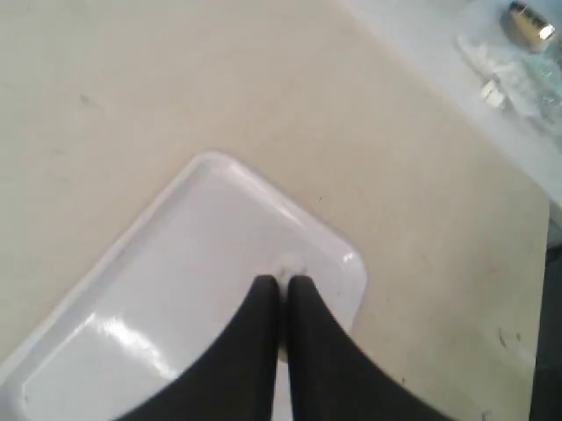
Tell me the distance between the camera and the spot at pixel x=461, y=306. Roughly is fine.

459 millimeters

How much distance separates the camera from the spot at pixel x=443, y=139? Roughly is fine.

608 millimeters

Say the depth of the spot at pixel x=284, y=330. Roughly is fine.

107 millimeters

What's the z-distance of the spot at pixel x=374, y=208 from the camera? Roughly is fine.

467 millimeters

